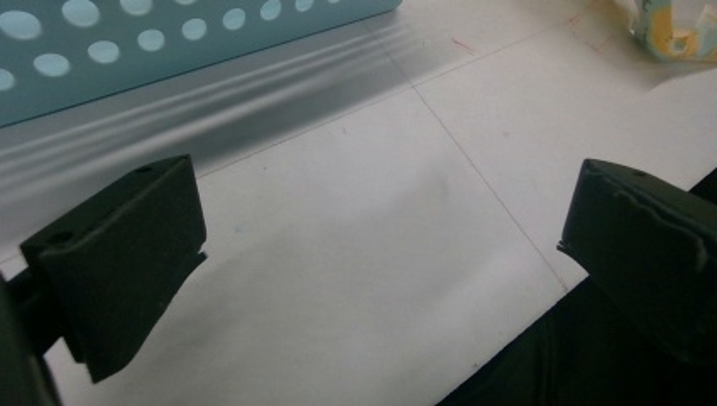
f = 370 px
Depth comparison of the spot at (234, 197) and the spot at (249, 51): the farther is the spot at (249, 51).
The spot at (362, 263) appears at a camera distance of 134 mm.
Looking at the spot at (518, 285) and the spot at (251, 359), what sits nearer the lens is the spot at (251, 359).
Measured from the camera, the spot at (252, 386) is 112 mm away.
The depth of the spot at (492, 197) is 157 mm.
